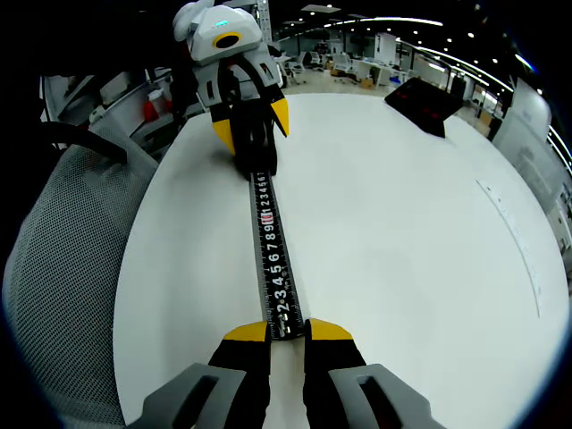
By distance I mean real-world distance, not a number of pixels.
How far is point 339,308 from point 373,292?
3.1 cm

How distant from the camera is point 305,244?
0.537 feet

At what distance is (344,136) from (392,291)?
0.24 meters

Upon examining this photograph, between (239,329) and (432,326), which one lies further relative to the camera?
(432,326)

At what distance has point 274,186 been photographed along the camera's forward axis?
20.9 cm

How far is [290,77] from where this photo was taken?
3399 mm

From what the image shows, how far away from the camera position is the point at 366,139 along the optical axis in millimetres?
266

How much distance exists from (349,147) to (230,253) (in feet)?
0.72

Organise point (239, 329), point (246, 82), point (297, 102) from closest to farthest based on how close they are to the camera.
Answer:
1. point (239, 329)
2. point (297, 102)
3. point (246, 82)

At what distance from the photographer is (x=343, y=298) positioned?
0.13 metres

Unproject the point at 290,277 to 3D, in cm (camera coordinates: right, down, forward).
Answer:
(0.2, 3.6, 13.5)

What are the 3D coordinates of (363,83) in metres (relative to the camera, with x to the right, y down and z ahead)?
(1.616, -3.089, 2.930)

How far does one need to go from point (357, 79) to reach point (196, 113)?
4.05m

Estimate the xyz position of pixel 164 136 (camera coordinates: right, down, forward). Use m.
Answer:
(-0.968, -0.725, 1.136)

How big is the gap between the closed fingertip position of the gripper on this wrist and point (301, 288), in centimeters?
2.3

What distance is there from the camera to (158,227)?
0.19 m

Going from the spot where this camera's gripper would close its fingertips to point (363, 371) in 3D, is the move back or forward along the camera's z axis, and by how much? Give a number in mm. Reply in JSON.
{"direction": "back", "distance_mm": 76}

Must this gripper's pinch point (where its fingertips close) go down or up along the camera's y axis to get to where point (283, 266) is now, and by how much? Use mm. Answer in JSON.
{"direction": "up", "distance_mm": 33}

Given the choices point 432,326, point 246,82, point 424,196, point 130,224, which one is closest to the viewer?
point 432,326

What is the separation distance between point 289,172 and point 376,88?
14.685 feet

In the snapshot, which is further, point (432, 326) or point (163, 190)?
point (163, 190)

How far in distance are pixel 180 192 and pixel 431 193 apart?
33.3cm

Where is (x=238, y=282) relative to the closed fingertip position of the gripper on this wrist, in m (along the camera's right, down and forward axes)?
(-0.044, -0.017, 0.021)

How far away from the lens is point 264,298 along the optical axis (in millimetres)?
125

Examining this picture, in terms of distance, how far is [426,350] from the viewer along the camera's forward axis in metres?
0.10

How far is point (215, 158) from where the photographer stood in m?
0.26

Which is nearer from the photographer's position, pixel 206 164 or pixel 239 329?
pixel 239 329
